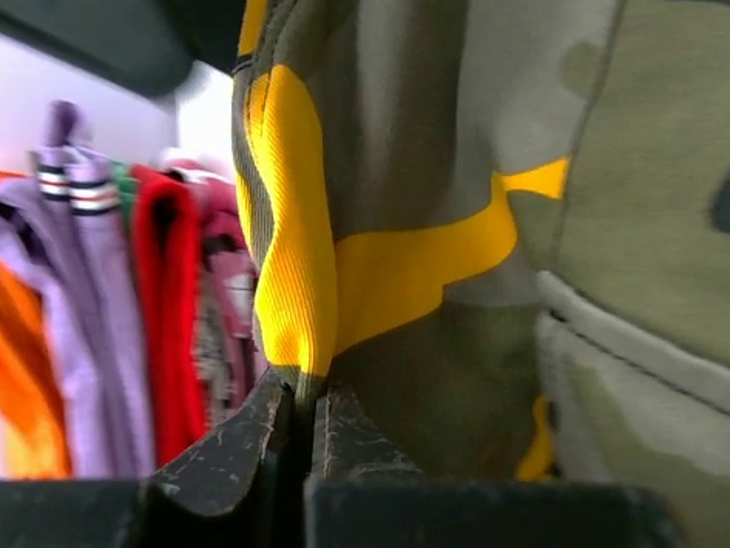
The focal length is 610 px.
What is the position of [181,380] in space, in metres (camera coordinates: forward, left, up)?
(0.359, 0.111, -0.064)

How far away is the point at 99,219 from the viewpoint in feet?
1.09

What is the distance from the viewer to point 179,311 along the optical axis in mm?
352

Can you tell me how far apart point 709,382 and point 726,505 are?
23 mm

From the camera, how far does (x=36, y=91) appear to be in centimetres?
53.2

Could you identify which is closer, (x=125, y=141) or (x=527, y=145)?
(x=527, y=145)

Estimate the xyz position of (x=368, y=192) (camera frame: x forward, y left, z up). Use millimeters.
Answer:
(155, -1, 20)

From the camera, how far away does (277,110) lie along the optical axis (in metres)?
0.12

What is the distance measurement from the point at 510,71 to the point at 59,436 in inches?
13.40

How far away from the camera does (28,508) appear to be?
0.103 ft

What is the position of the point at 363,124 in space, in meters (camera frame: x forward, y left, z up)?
(0.156, 0.001, 0.038)

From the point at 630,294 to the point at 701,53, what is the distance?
47 mm

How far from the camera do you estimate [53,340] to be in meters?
0.34

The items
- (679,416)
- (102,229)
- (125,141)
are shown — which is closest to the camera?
(679,416)

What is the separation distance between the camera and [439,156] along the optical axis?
16.7 cm

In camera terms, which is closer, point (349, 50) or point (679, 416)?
point (679, 416)

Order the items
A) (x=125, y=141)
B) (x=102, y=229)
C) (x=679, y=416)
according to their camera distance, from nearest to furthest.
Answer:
(x=679, y=416) < (x=102, y=229) < (x=125, y=141)

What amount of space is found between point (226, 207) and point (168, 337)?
0.278 ft

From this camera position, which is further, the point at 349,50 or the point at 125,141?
the point at 125,141

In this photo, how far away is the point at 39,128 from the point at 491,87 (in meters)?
0.51

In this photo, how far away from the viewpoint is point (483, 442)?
0.16 metres

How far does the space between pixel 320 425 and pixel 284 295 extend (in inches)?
1.21

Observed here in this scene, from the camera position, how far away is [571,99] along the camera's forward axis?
14.0 cm
